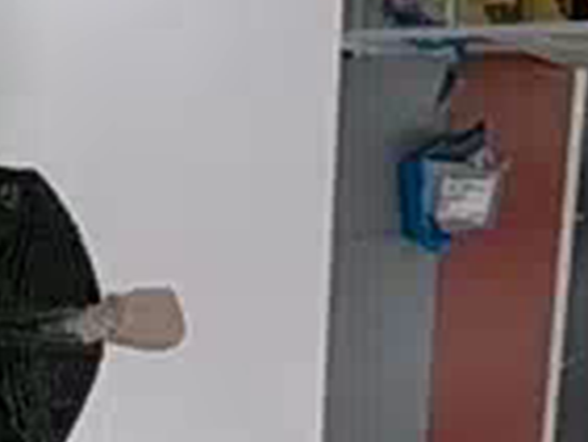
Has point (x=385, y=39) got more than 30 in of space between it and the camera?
yep
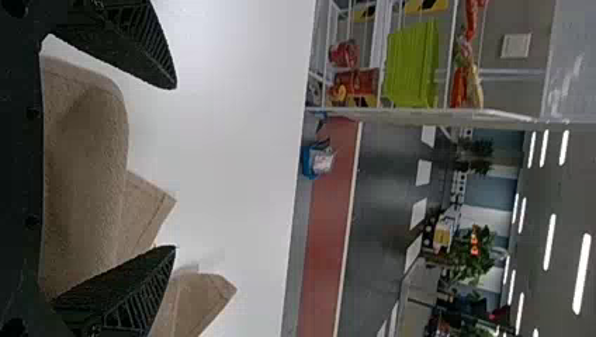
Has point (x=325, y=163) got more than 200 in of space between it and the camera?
nope
